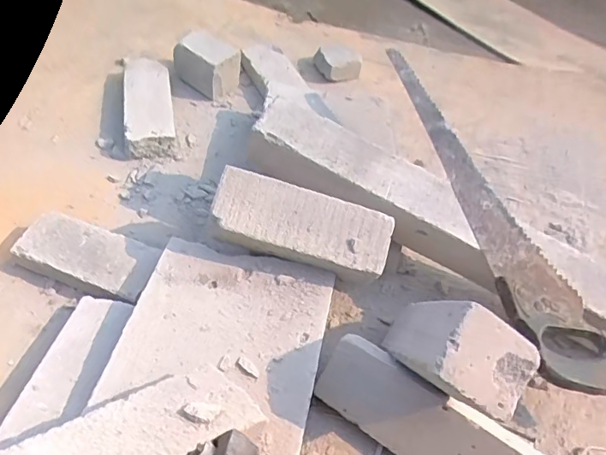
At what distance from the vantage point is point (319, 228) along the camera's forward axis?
22.36 inches

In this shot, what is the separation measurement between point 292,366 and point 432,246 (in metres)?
0.231

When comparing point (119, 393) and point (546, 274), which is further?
point (546, 274)

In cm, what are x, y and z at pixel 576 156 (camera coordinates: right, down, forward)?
(49.1, -12.8, 92.3)

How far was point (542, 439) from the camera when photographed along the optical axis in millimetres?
568

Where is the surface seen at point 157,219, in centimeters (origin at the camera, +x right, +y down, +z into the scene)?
(-20.6, -1.2, 72.8)

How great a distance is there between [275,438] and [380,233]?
0.241 metres

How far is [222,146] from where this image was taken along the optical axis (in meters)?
0.850

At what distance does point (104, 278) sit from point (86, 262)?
0.034 meters

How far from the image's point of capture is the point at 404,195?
2.001ft

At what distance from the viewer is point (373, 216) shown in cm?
57.6

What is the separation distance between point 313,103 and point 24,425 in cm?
59.6

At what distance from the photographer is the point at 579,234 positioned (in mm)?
805

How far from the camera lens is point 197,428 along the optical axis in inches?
16.51

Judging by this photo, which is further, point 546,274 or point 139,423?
point 546,274

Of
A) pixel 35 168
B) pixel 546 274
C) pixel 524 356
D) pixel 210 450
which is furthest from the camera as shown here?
pixel 35 168

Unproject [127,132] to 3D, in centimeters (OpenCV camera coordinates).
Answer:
(-27.0, -14.6, 79.3)

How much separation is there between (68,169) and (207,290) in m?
0.371

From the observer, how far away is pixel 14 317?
1.988 feet

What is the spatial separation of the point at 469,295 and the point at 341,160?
0.266 metres

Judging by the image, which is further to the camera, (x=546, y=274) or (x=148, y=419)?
(x=546, y=274)

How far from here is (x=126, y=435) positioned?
413 millimetres

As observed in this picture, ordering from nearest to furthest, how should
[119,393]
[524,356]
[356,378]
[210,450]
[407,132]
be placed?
[210,450] < [524,356] < [119,393] < [356,378] < [407,132]
